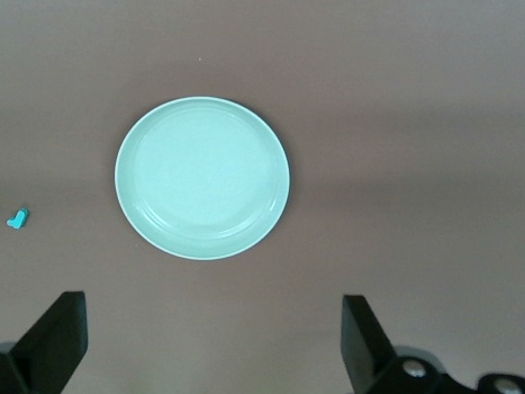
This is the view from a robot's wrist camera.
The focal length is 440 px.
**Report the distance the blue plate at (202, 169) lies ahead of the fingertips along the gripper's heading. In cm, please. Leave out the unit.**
35

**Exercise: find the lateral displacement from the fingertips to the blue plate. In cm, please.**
4 to the left

